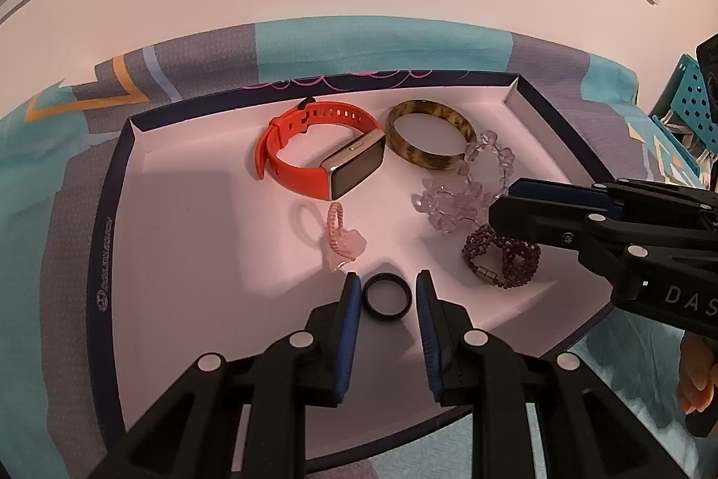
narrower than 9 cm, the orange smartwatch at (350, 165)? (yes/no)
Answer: yes
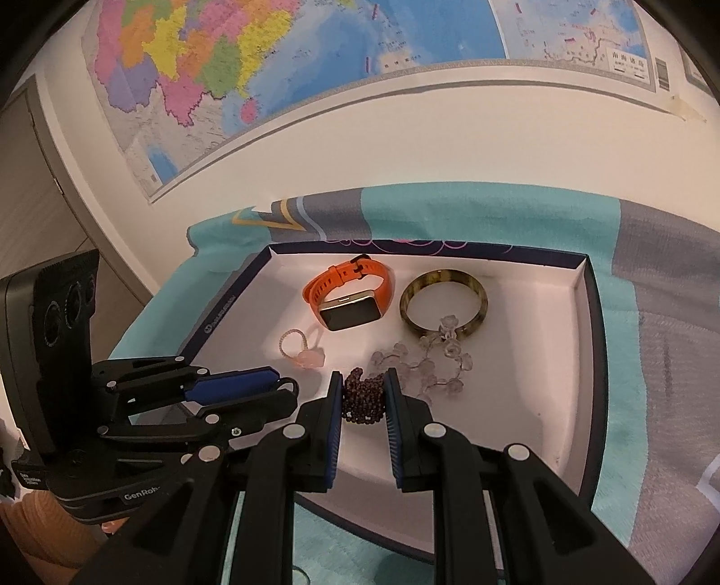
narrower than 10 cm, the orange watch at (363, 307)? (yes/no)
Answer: yes
